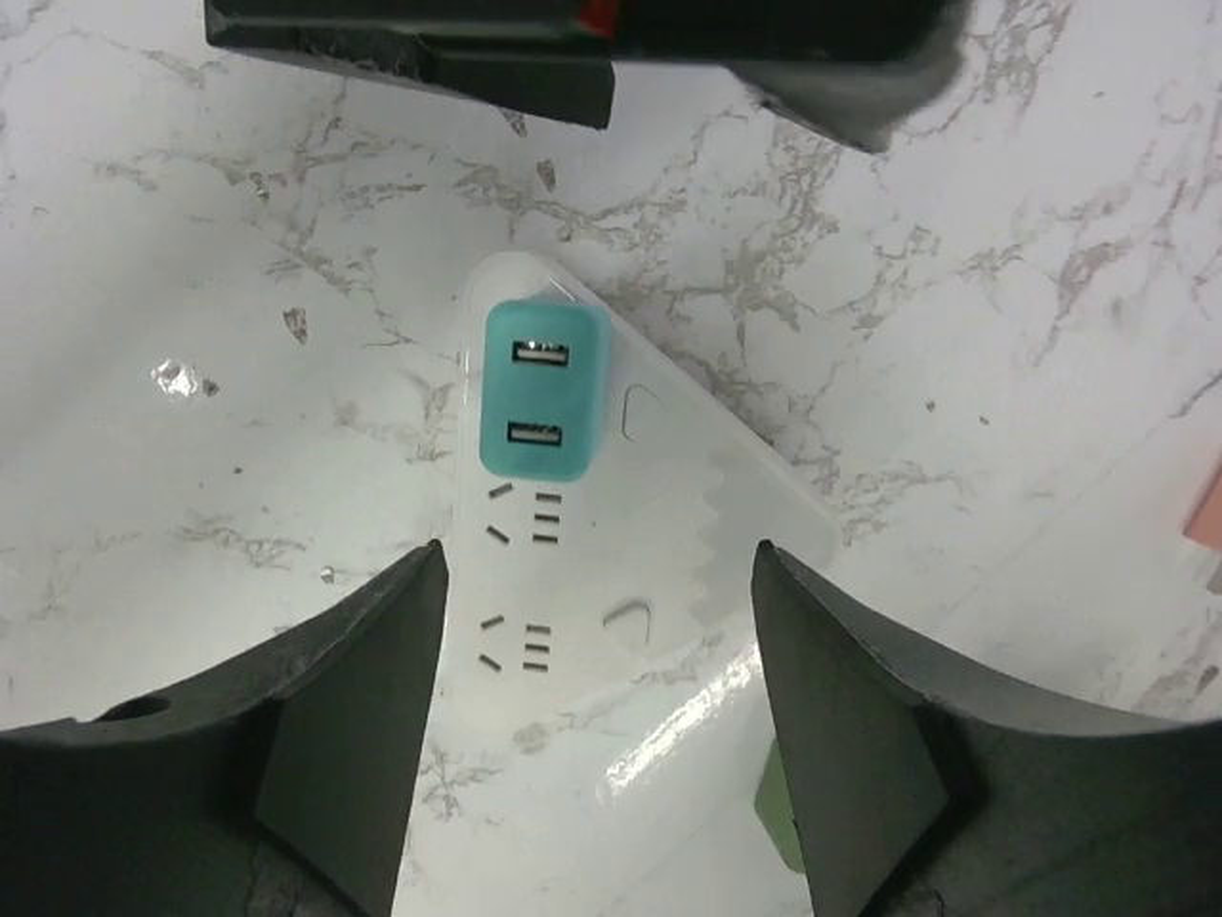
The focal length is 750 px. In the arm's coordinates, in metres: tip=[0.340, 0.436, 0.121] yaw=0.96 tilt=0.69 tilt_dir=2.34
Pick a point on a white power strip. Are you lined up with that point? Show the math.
White power strip: pixel (587, 577)
Going straight down, the gripper lands at: (562, 487)
Offset right in the image: about 0.006 m
Offset up in the image: about -0.028 m
Image right, in the arm's axes = (cos(yaw), sin(yaw)) = (cos(0.96), sin(0.96)) = (0.574, 0.819)
Image up, in the arm's axes = (-sin(yaw), cos(yaw)) = (-0.819, 0.574)
Move = offset right * image right + offset up * image up = 0.006 * (0.574, 0.819) + (-0.028) * (-0.819, 0.574) = (0.026, -0.011) m
New position = tip + move = (0.340, 0.436) + (0.026, -0.011) = (0.366, 0.425) m
Length of the move = sqrt(0.026^2 + (-0.011)^2) = 0.028 m
Lined up (within 0.02 m)? 0.028 >= 0.02, so no
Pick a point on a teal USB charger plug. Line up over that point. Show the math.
Teal USB charger plug: pixel (545, 344)
Going straight down, the gripper lands at: (562, 487)
Offset right in the image: about -0.008 m
Offset up in the image: about 0.042 m
Image right, in the arm's axes = (cos(yaw), sin(yaw)) = (cos(0.96), sin(0.96)) = (0.574, 0.819)
Image up, in the arm's axes = (-sin(yaw), cos(yaw)) = (-0.819, 0.574)
Move = offset right * image right + offset up * image up = -0.008 * (0.574, 0.819) + 0.042 * (-0.819, 0.574) = (-0.039, 0.018) m
New position = tip + move = (0.340, 0.436) + (-0.039, 0.018) = (0.301, 0.454) m
Length of the move = sqrt((-0.039)^2 + 0.018^2) = 0.043 m
Lined up to begin with (within 0.02 m)? 0.043 >= 0.02, so no
